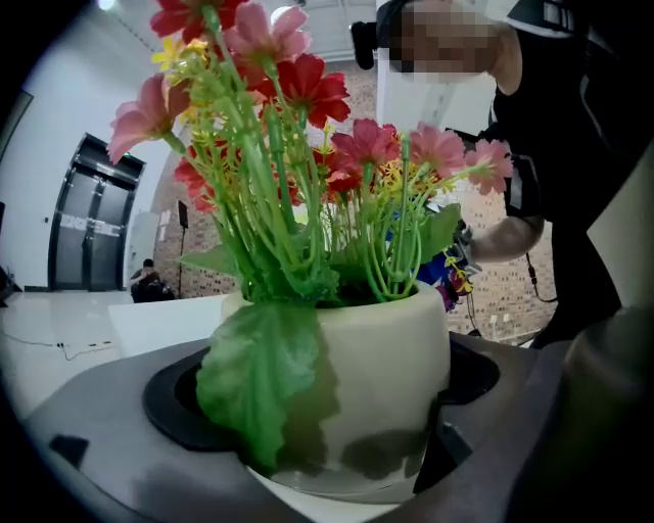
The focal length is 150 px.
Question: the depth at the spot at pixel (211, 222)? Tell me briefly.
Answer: Maybe 6.6 feet.

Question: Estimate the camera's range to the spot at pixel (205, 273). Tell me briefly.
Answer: Close to 6.3 feet.

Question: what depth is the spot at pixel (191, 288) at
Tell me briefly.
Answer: 6.5 feet.

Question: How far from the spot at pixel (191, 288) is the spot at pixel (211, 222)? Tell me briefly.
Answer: It comes to 3.7 feet.

